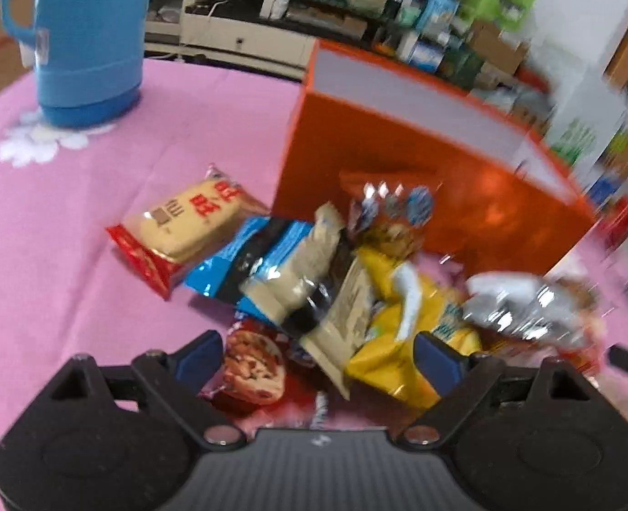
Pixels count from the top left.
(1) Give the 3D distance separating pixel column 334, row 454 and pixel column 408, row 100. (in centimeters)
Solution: 36.4 cm
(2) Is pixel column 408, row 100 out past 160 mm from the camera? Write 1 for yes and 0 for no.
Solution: 1
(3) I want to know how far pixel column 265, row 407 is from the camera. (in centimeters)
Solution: 14.3 cm
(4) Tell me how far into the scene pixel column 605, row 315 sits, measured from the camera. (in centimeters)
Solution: 32.3 cm
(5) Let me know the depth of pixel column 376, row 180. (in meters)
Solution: 0.210 m
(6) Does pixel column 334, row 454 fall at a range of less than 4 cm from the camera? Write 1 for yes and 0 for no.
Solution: 0
